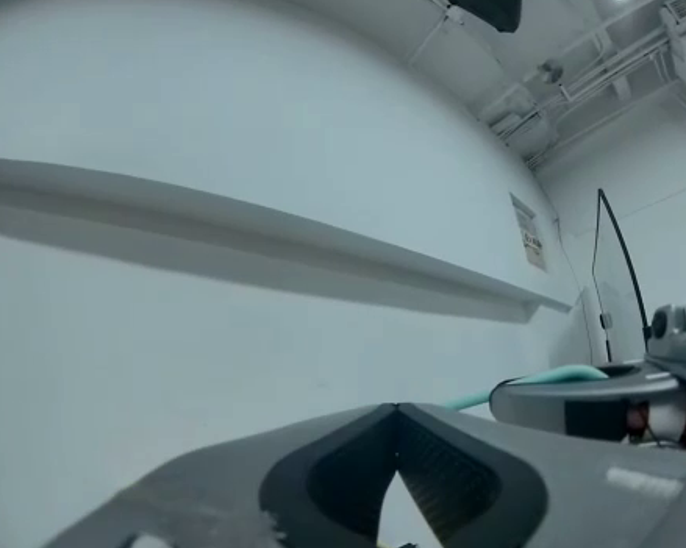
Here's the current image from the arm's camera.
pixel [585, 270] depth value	1286 mm
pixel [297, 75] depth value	804 mm
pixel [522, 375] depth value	992 mm
